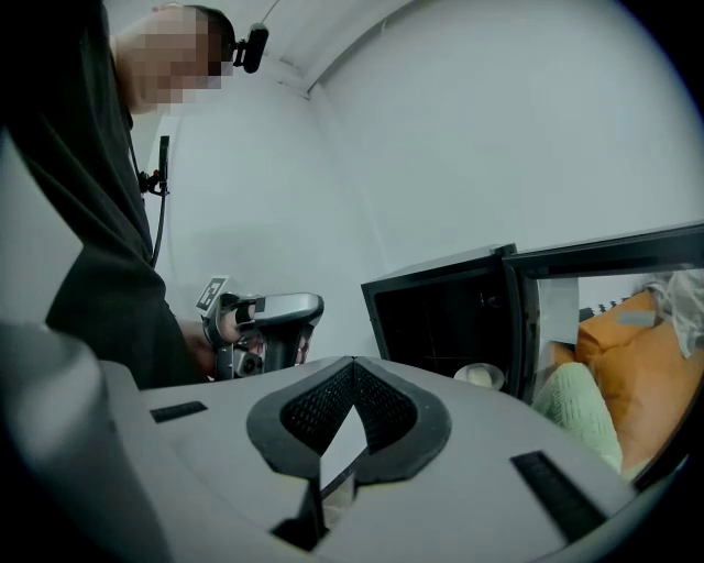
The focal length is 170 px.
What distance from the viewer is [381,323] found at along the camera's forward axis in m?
0.457

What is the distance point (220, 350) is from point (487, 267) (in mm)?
440

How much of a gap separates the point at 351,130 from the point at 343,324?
1228mm

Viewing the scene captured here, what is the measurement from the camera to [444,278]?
0.322m

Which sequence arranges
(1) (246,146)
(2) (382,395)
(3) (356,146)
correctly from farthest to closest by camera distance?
(3) (356,146) → (1) (246,146) → (2) (382,395)

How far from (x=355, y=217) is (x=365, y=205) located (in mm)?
100

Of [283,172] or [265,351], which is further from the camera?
[283,172]

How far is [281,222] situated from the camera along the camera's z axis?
699 millimetres

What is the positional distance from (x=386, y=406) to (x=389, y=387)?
13 mm

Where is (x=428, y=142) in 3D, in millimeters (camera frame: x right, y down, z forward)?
(367, -669, 640)

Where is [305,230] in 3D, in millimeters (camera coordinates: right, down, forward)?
(-236, -234, 774)

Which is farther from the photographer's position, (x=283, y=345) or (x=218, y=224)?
(x=218, y=224)

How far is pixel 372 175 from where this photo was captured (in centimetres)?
87.9

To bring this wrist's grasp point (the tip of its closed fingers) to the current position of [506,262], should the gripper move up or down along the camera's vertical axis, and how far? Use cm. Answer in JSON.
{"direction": "up", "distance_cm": 7.7}

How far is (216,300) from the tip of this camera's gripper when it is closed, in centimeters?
18.1

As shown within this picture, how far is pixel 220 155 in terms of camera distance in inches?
20.90

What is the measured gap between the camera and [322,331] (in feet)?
2.399

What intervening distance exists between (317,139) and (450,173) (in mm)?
917

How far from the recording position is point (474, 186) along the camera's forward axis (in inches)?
22.46

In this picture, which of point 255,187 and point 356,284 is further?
point 356,284

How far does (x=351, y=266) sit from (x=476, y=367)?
724mm

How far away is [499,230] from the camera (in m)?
0.547

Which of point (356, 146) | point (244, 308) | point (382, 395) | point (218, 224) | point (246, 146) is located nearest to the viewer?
point (382, 395)

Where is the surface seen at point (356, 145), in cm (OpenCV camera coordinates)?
(2.1, -85.1, 89.7)

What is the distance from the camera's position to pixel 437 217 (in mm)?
711

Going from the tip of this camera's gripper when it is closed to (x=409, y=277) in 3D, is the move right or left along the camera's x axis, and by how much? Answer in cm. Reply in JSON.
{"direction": "right", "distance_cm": 13.8}

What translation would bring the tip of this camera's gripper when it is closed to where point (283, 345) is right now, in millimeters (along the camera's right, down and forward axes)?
(-85, 35, 91)
